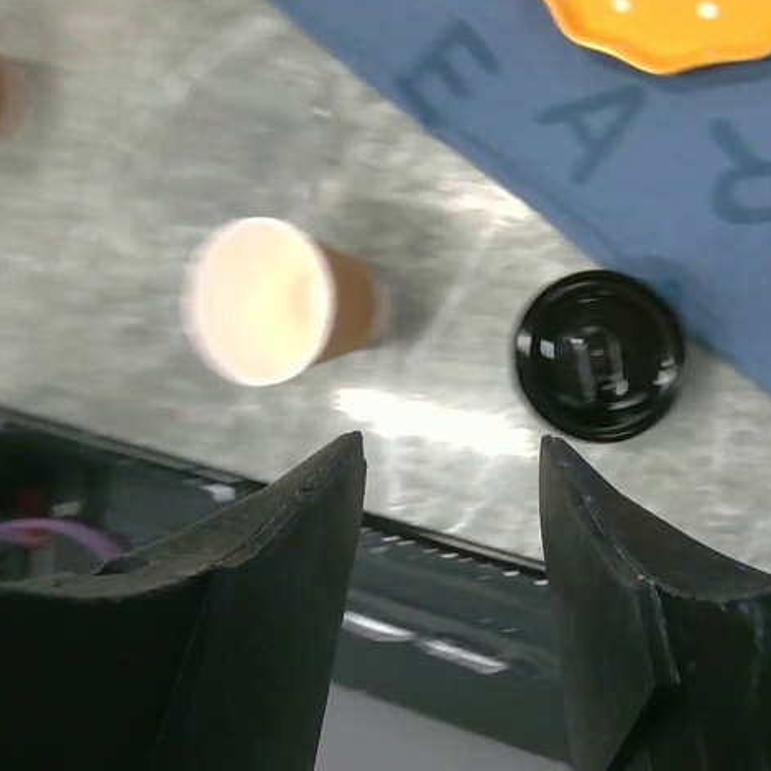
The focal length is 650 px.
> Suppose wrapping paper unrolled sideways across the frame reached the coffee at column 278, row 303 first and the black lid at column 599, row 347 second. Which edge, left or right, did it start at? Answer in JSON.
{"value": "left"}
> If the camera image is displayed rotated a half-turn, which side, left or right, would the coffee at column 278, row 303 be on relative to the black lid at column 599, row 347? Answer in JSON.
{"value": "right"}
